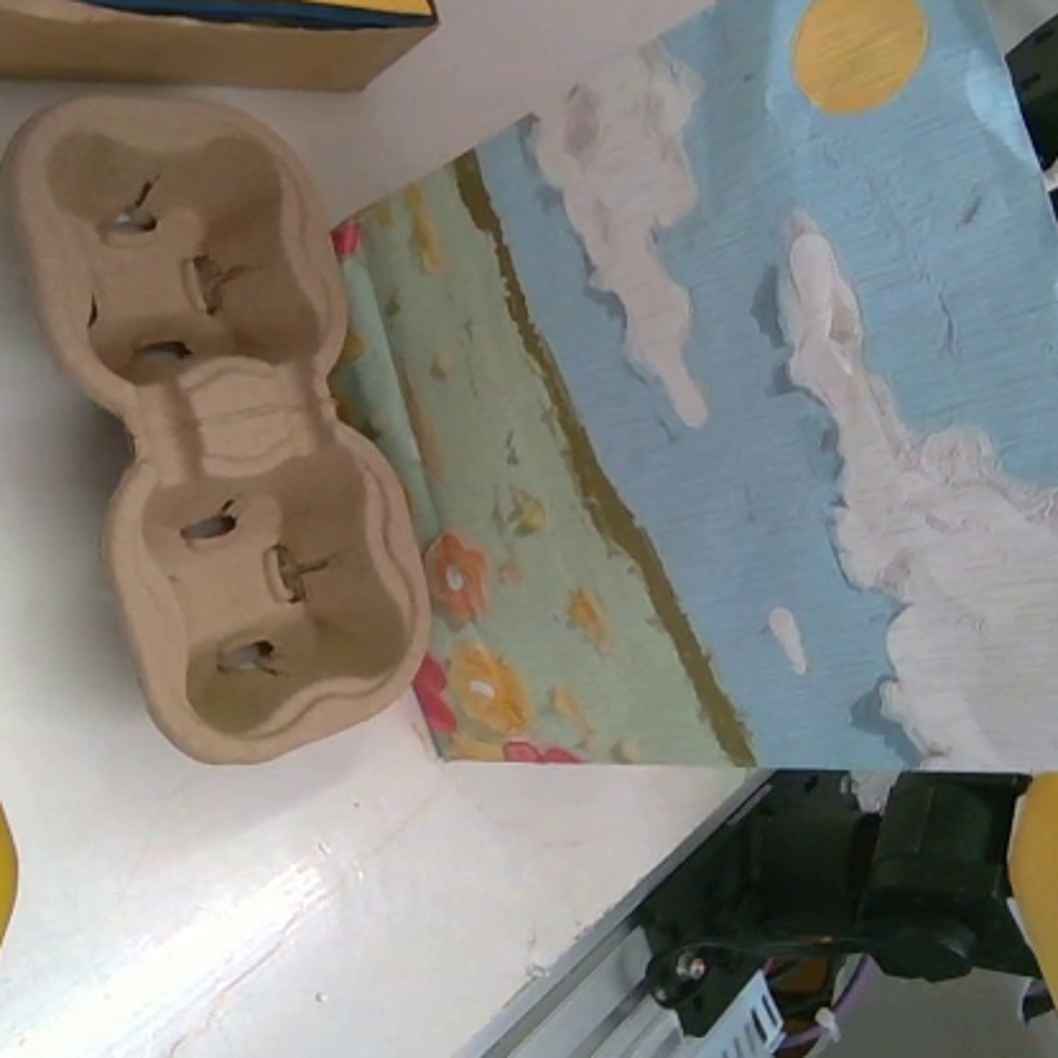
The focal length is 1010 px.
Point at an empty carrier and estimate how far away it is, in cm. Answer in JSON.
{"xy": [225, 429], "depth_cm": 31.3}
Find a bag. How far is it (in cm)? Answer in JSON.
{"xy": [824, 406], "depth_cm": 24.6}
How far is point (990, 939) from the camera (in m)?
0.422
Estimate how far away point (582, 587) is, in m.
0.312
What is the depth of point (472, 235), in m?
0.311
